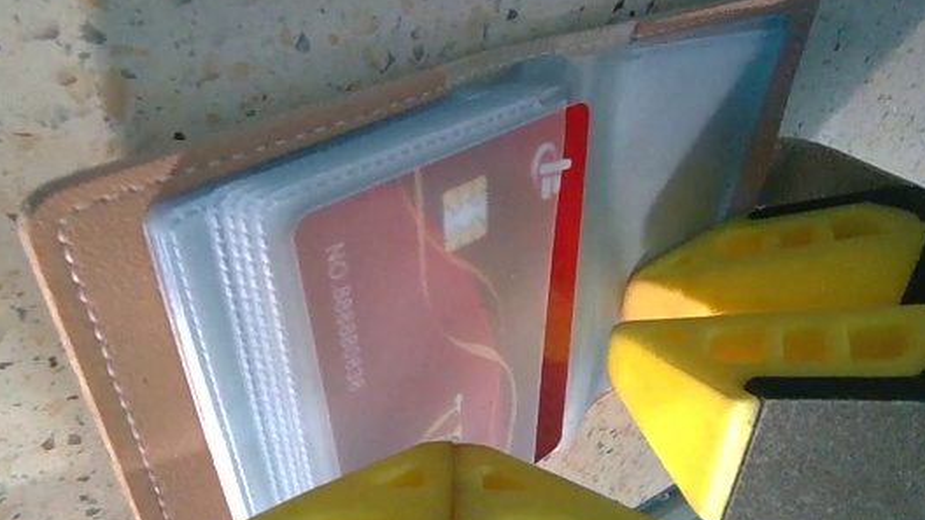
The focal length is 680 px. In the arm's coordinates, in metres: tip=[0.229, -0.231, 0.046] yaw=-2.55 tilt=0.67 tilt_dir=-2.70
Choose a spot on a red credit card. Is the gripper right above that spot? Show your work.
Red credit card: at (430, 267)
Spot straight below the gripper: (377, 400)
Gap right in the image: about 0.012 m
Gap up in the image: about 0.018 m
Image right, in the arm's axes = (cos(yaw), sin(yaw)) = (cos(-2.55), sin(-2.55)) = (-0.830, -0.558)
Image up, in the arm's axes = (-sin(yaw), cos(yaw)) = (0.558, -0.830)
Move = gap right * image right + gap up * image up = 0.012 * (-0.830, -0.558) + 0.018 * (0.558, -0.830) = (0.000, -0.022) m
New position = tip + move = (0.229, -0.231) + (0.000, -0.022) = (0.229, -0.253) m
Length of the move = sqrt(0.000^2 + (-0.022)^2) = 0.022 m
Lined up (within 0.02 m)? 0.022 >= 0.02, so no
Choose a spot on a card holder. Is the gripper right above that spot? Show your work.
Card holder: at (682, 91)
Spot straight below the gripper: (377, 400)
Gap right in the image: about 0.082 m
Gap up in the image: about 0.027 m
Image right, in the arm's axes = (cos(yaw), sin(yaw)) = (cos(-2.55), sin(-2.55)) = (-0.830, -0.558)
Image up, in the arm's axes = (-sin(yaw), cos(yaw)) = (0.558, -0.830)
Move = gap right * image right + gap up * image up = 0.082 * (-0.830, -0.558) + 0.027 * (0.558, -0.830) = (-0.053, -0.068) m
New position = tip + move = (0.229, -0.231) + (-0.053, -0.068) = (0.176, -0.299) m
Length of the move = sqrt((-0.053)^2 + (-0.068)^2) = 0.086 m
Lined up (within 0.02 m)? 0.086 >= 0.02, so no
